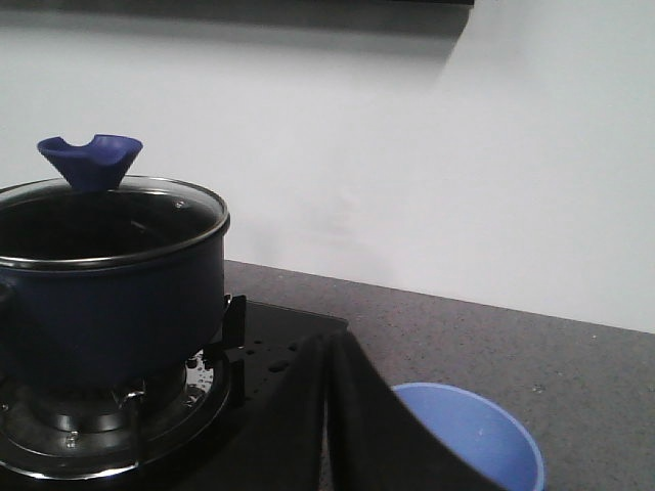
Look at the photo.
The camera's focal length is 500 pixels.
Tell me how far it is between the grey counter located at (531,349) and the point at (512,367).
Just about 4.2 centimetres.
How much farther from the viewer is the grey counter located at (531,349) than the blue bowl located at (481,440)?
My estimate is 24.0 centimetres.
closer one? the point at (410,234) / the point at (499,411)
Closer: the point at (499,411)
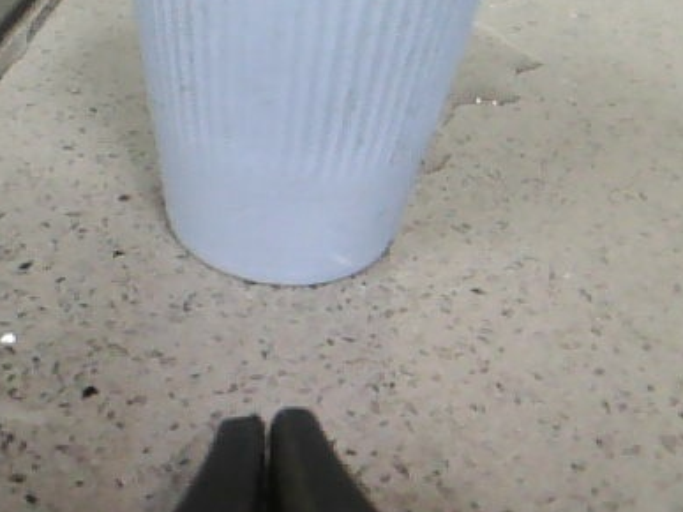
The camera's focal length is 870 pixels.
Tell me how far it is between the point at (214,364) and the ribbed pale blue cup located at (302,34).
Just about 7.1 centimetres.
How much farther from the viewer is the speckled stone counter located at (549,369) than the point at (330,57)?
My estimate is 4.4 centimetres.
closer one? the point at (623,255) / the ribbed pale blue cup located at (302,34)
Closer: the ribbed pale blue cup located at (302,34)
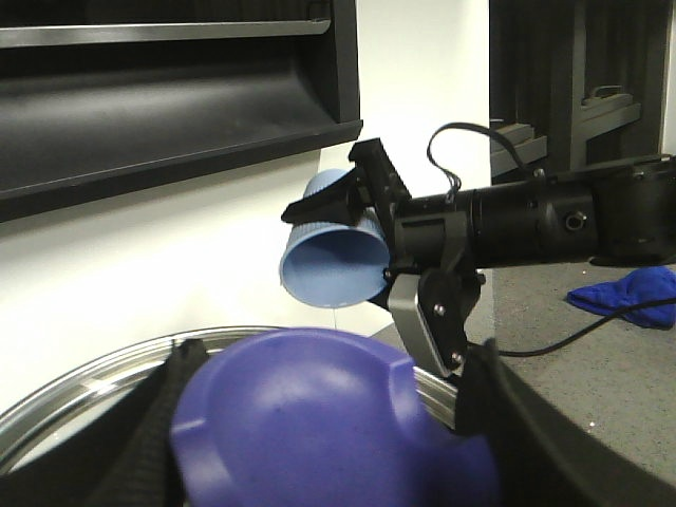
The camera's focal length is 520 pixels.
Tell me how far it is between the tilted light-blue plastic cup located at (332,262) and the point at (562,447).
Just about 36.4 centimetres.
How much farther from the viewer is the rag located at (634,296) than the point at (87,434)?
My estimate is 66.8 centimetres.
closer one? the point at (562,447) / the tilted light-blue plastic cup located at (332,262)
Closer: the point at (562,447)
